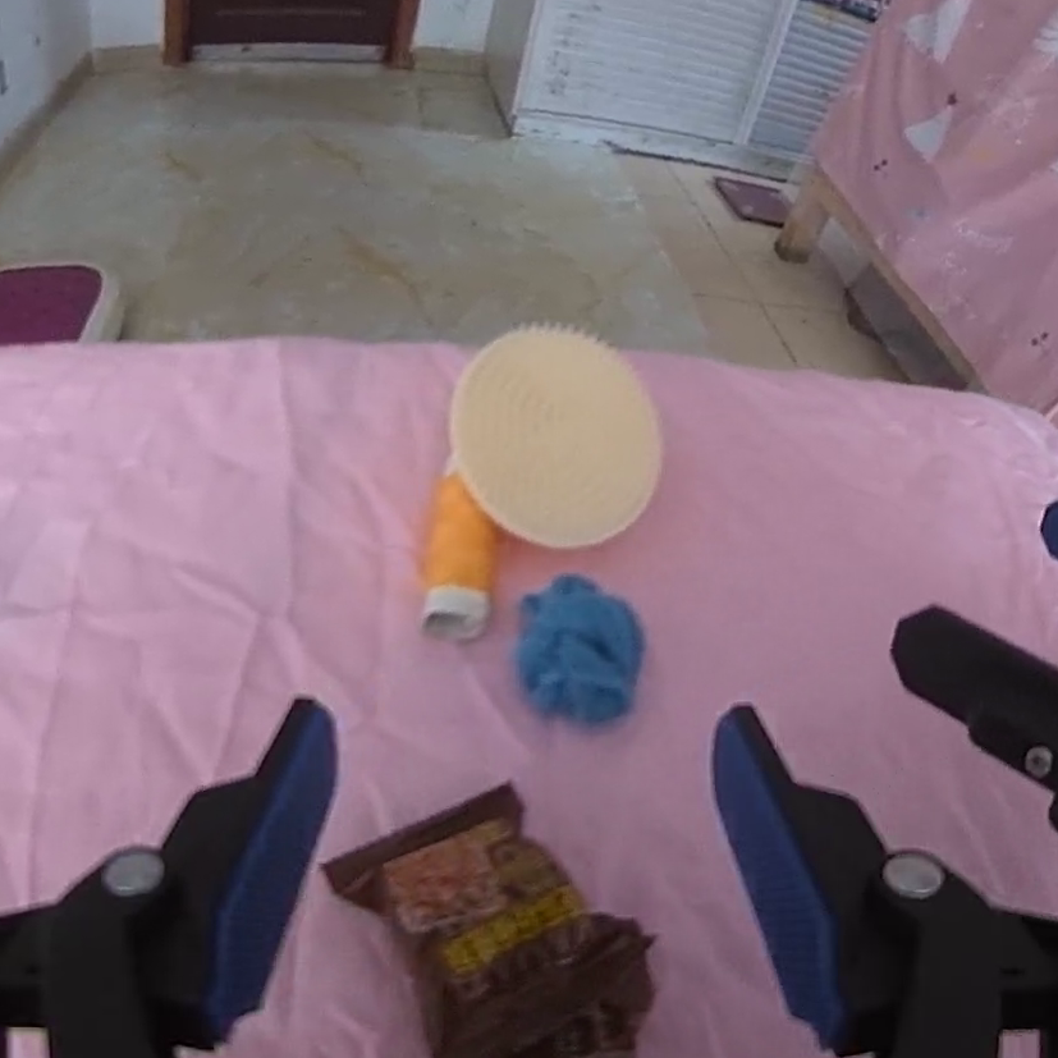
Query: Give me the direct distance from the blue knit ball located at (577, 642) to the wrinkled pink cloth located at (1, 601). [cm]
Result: The wrinkled pink cloth located at (1, 601) lies at a distance from the blue knit ball located at (577, 642) of about 15.4 centimeters.
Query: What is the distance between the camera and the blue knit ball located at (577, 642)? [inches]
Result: The distance between the lens and the blue knit ball located at (577, 642) is 7.2 inches.
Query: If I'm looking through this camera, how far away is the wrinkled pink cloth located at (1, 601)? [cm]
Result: From where the picture was taken, the wrinkled pink cloth located at (1, 601) is about 18.0 centimeters away.
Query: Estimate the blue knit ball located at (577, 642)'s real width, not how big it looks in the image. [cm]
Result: The blue knit ball located at (577, 642) is roughly 3.0 centimeters across.
